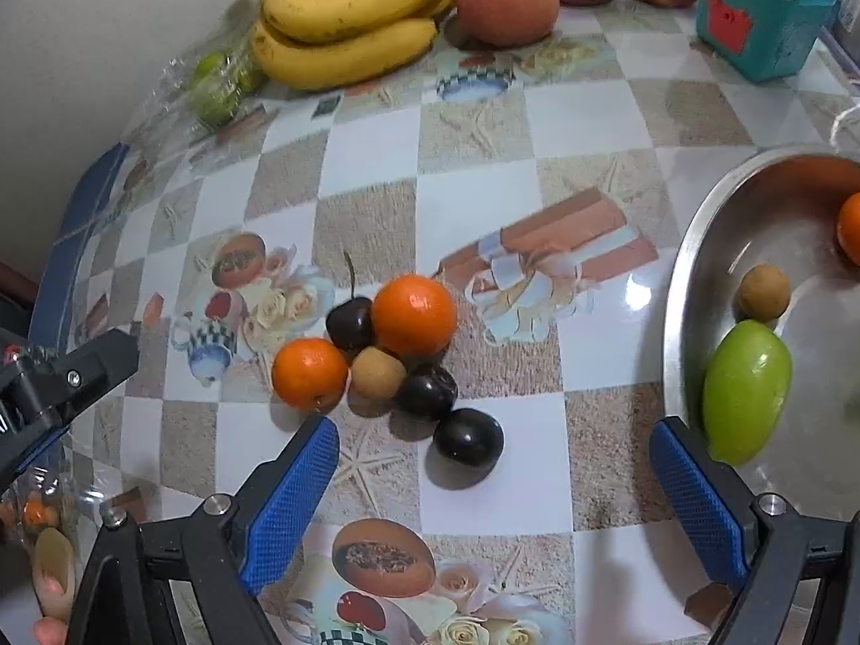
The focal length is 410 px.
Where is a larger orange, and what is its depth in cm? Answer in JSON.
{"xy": [415, 314], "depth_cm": 16.1}
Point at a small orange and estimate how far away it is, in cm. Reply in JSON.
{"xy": [308, 374], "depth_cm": 16.3}
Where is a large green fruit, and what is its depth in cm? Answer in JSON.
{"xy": [745, 389], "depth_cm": 12.6}
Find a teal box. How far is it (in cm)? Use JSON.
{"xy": [764, 24], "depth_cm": 16.1}
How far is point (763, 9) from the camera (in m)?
0.153
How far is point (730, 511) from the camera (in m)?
0.066
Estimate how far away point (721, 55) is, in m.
0.219
